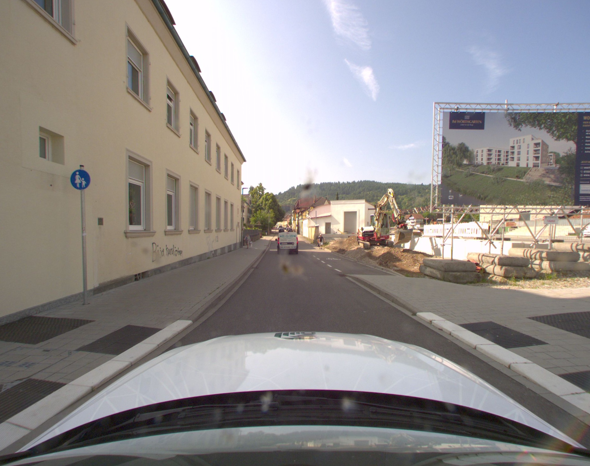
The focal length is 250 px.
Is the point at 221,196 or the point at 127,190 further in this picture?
the point at 221,196

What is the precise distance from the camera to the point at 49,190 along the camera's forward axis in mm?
4728

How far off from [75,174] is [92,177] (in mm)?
338

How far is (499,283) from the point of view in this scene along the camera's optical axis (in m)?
7.42

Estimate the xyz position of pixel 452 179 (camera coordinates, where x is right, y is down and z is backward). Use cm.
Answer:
(515, -173, -842)

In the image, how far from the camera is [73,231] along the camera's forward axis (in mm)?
5224

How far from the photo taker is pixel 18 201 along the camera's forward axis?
13.7ft

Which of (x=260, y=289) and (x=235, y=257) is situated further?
(x=235, y=257)

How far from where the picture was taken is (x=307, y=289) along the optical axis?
7.25 metres

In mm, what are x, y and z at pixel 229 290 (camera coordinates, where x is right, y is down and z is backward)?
(-1858, 1611, -7070)

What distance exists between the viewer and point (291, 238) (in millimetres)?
20621

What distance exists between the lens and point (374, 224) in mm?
18396

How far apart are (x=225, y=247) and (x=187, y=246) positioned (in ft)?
25.2

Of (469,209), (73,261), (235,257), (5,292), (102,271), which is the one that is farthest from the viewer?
(235,257)

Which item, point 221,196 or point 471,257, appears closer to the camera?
point 471,257

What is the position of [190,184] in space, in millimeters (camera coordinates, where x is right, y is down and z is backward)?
(-5030, -2304, -12048)

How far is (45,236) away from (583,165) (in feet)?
48.4

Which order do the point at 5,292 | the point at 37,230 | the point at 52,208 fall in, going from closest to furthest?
the point at 5,292 → the point at 37,230 → the point at 52,208

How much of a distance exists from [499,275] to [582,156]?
4856 millimetres

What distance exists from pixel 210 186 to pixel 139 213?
7446 millimetres

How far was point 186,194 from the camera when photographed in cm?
1151

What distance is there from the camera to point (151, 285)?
696 centimetres

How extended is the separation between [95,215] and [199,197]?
785 centimetres
